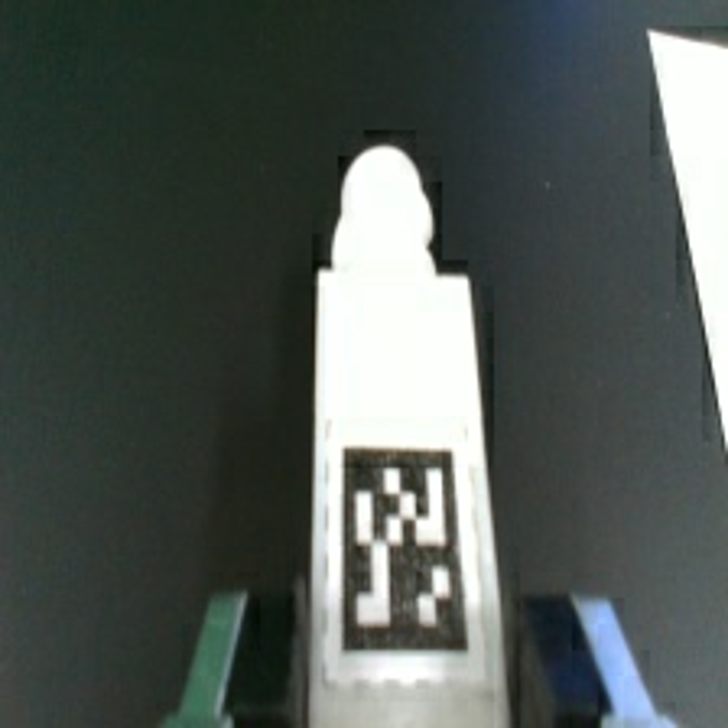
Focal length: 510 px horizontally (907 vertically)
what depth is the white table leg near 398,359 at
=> Somewhere near 10cm.
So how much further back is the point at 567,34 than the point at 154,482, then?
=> Close to 7cm.
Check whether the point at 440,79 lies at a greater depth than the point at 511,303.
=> Yes.
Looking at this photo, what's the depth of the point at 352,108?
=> It's about 16cm away.
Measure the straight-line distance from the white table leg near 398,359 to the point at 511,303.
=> Best guess: 5cm.
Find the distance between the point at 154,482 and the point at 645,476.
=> I get 12cm.
